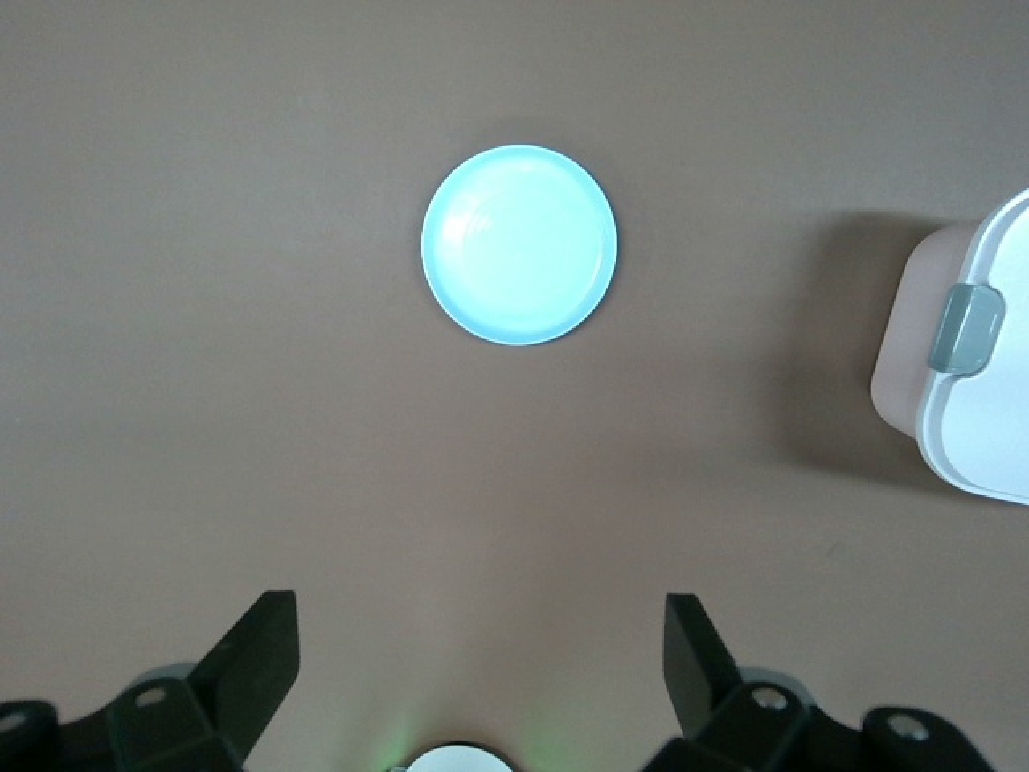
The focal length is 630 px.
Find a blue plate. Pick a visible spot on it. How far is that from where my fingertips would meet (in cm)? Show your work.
Where the fingertips would meet: at (480, 628), depth ≈ 16.4 cm
Blue plate: at (520, 240), depth ≈ 59.8 cm
Ahead = object depth − fingertip depth = 59.8 − 16.4 = 43.4 cm
Right of the fingertips ≈ 1.1 cm
Down from the fingertips ≈ -20.8 cm
Total distance = √(ahead² + right² + down²) = √(43.4² + 1.1² + (-20.8)²) = 48.1 cm
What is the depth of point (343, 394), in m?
0.64
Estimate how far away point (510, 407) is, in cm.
63.7
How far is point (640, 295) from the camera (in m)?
0.61
